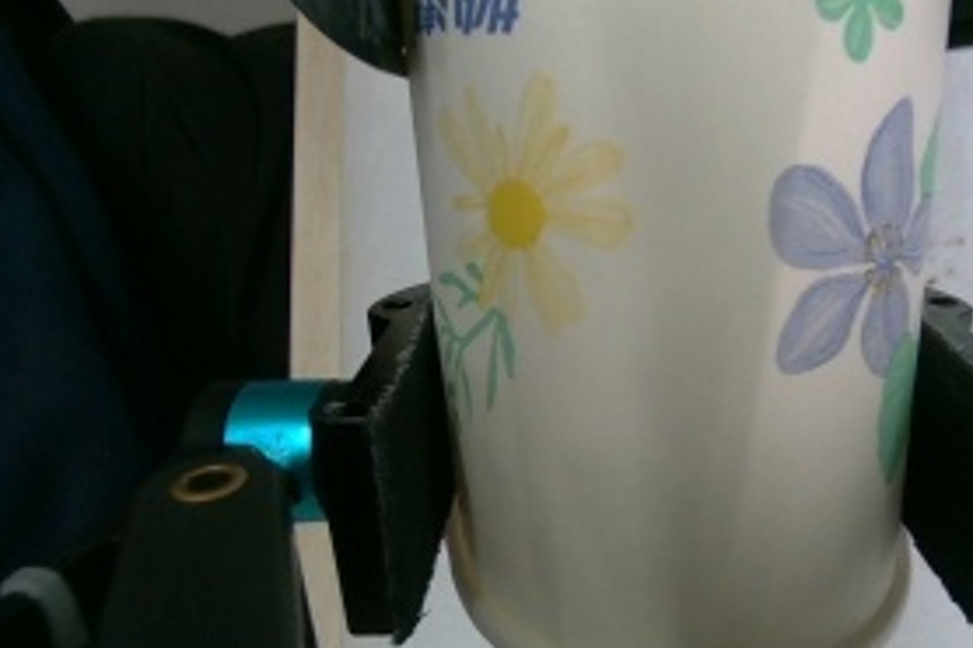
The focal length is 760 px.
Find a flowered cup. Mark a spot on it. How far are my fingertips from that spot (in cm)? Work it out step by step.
Where the fingertips would meet: pixel (661, 422), depth: about 11.2 cm
Flowered cup: pixel (677, 106), depth: about 6.5 cm
Ahead = object depth - fingertip depth = 6.5 - 11.2 = -4.7 cm
Right of the fingertips: about -0.2 cm
Down from the fingertips: about -3.0 cm
Total distance = sqrt(ahead^2 + right^2 + down^2) = sqrt((-4.7)^2 + (-0.2)^2 + (-3.0)^2) = 5.6 cm
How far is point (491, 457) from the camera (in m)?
0.08
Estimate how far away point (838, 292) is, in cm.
7.3
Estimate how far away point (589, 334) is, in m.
0.07
